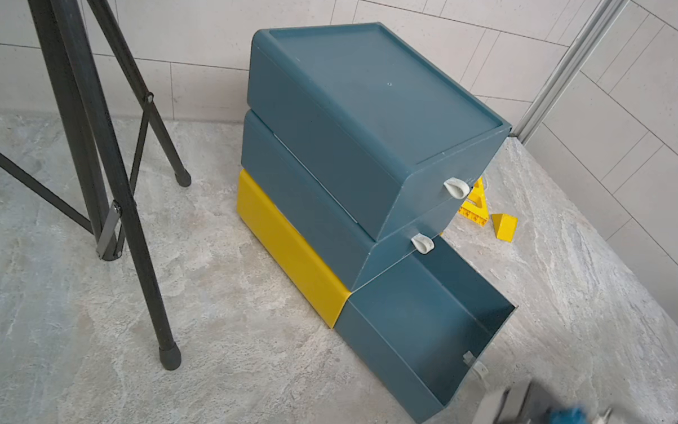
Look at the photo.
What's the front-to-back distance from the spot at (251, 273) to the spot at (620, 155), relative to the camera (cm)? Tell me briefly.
Estimated 26.5 centimeters.
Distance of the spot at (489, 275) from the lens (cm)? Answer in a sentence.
I'd say 56.2 centimeters.
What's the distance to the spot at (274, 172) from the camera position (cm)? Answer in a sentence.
The camera is 39.8 centimeters from the spot at (274, 172).
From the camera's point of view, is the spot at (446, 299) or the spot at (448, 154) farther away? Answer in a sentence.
The spot at (446, 299) is deeper.
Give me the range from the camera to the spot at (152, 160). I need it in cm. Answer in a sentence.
Its depth is about 51.9 centimeters.
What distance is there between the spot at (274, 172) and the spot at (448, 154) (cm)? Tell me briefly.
Close to 18.1 centimeters.
